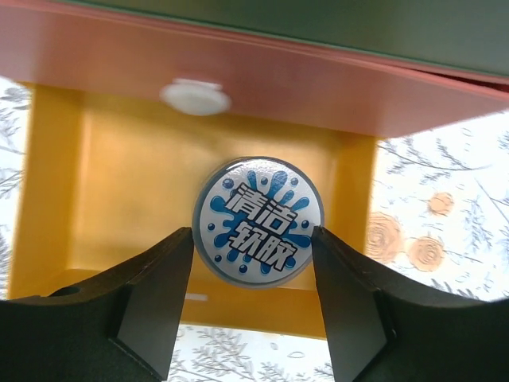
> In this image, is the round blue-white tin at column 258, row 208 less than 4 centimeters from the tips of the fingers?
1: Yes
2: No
1: Yes
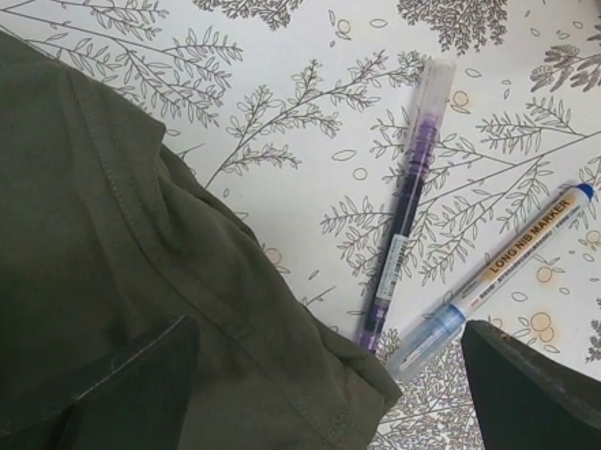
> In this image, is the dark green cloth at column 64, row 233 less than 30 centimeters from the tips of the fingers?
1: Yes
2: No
1: Yes
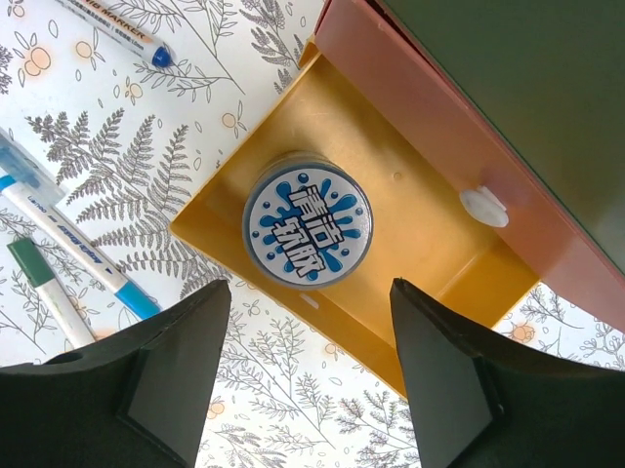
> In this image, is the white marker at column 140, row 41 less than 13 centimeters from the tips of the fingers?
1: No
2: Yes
1: No
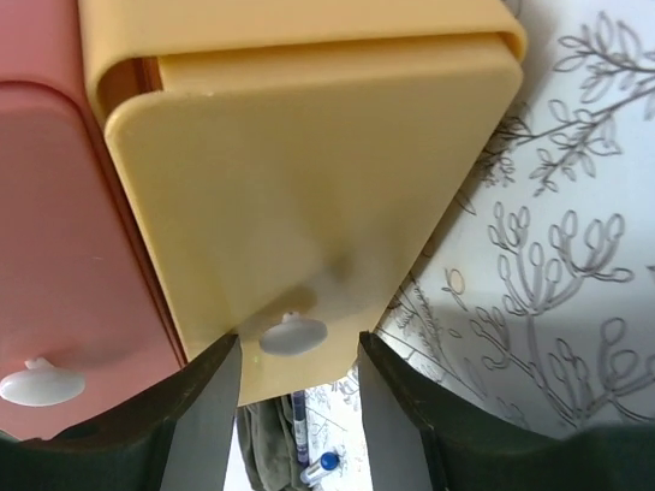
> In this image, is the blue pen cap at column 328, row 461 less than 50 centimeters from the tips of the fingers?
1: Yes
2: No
1: Yes
